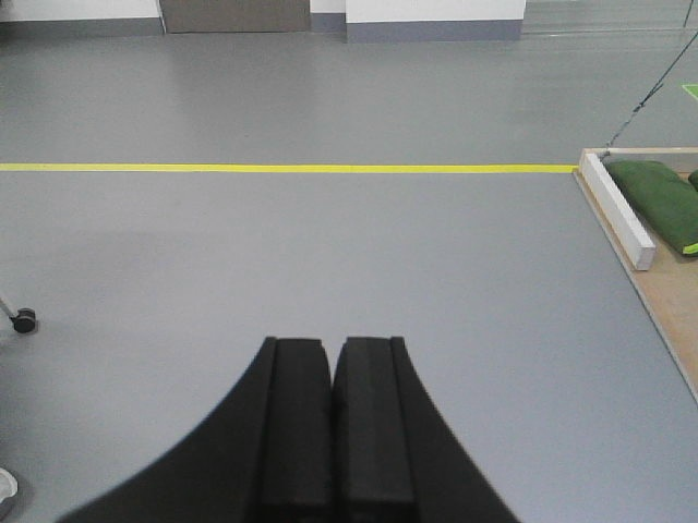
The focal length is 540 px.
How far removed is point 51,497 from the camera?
1.012 meters

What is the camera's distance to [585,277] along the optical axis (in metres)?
1.407

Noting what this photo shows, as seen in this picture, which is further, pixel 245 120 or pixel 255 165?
pixel 245 120

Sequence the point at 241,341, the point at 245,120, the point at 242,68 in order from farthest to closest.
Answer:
the point at 242,68, the point at 245,120, the point at 241,341

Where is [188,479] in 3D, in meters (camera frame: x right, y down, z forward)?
(-0.022, 0.037, 0.081)

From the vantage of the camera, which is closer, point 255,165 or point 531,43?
point 255,165

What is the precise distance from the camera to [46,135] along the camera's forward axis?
2335mm

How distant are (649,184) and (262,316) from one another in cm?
116.3

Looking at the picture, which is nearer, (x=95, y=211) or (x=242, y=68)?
(x=95, y=211)

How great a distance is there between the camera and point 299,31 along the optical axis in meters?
3.360

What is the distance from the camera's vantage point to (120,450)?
1082mm

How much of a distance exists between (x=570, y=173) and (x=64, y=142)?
1.982m

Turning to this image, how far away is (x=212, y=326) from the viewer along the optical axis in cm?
134.2

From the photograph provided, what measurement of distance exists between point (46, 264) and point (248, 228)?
589mm

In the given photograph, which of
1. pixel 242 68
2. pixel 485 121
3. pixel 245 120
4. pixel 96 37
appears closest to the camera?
pixel 485 121

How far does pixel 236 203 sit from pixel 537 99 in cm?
139.1

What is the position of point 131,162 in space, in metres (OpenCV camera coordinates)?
(-0.790, -0.276, 2.083)

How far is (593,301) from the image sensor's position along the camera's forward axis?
4.391ft

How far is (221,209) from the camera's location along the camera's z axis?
1.773 metres

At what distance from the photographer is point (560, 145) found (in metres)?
1.994

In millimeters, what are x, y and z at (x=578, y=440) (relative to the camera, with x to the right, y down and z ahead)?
(463, 396, 1041)

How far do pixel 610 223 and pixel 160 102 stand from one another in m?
1.998

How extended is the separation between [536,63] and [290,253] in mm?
1809
